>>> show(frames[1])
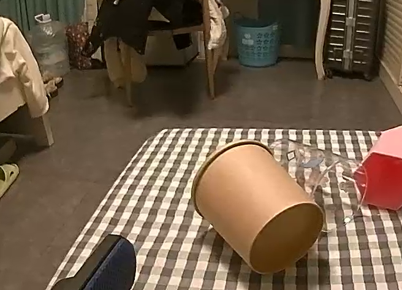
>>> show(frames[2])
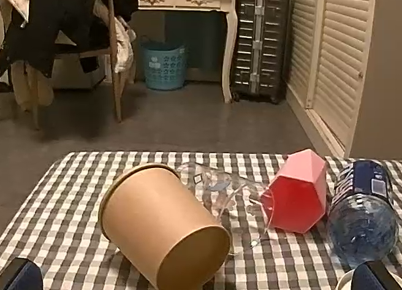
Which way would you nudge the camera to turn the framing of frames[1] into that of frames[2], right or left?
right
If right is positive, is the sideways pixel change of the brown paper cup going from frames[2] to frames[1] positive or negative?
positive
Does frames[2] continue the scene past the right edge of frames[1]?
yes
